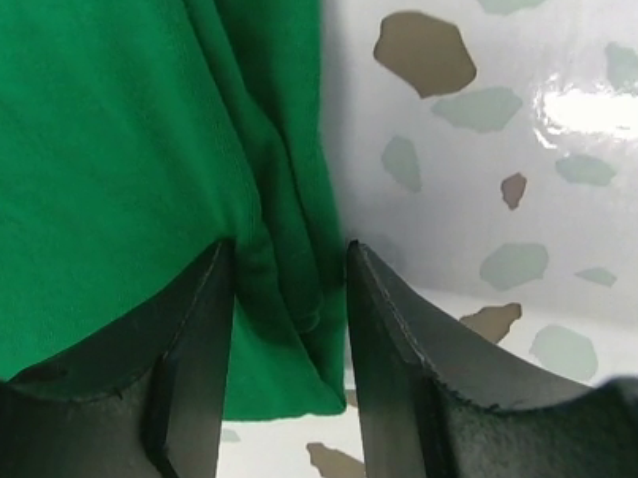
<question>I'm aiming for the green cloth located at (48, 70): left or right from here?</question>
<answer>left</answer>
